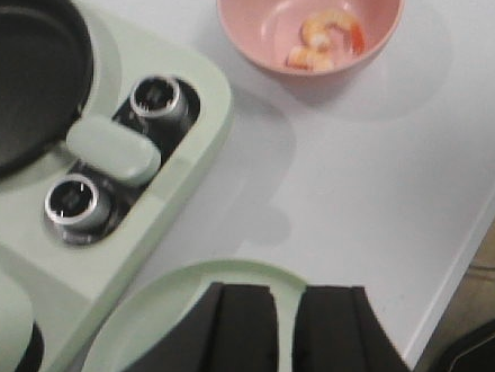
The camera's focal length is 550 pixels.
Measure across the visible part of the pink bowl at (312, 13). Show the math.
True span ≈ 12.8 cm
Edge pixels: (218, 13), (399, 13)
Span in pixels = 399 − 218 = 181 px
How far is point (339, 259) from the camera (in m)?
0.388
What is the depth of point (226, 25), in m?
0.389
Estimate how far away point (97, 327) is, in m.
0.354
